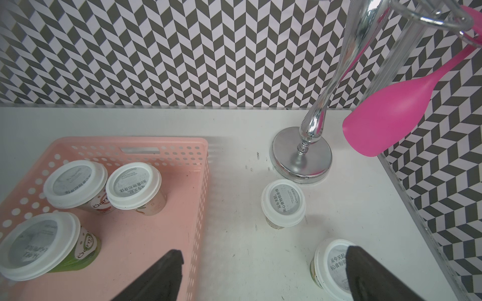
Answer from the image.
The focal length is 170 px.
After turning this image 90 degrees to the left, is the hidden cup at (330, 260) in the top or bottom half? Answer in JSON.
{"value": "top"}

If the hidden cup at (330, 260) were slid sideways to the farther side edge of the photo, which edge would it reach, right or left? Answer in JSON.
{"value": "left"}

